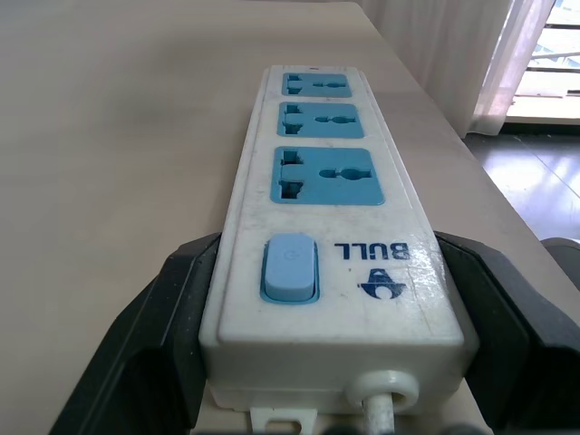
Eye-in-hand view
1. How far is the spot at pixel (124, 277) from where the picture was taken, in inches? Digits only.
4.7
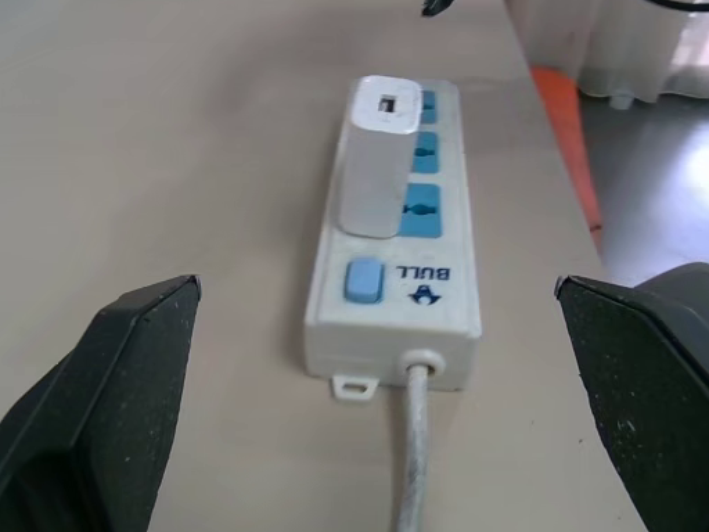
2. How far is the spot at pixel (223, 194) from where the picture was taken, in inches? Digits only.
9.3
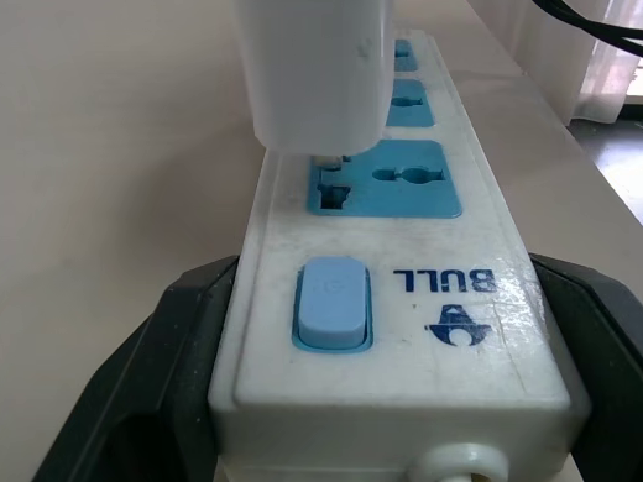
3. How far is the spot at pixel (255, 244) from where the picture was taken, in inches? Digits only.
3.7
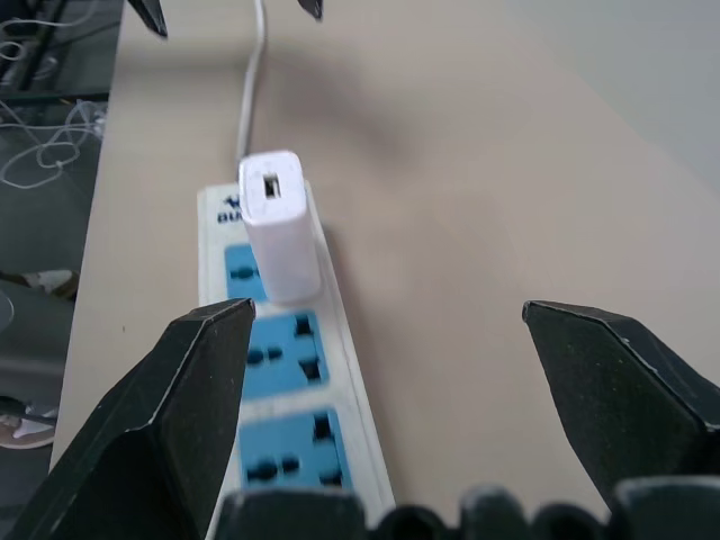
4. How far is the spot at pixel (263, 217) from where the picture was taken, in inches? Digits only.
6.2
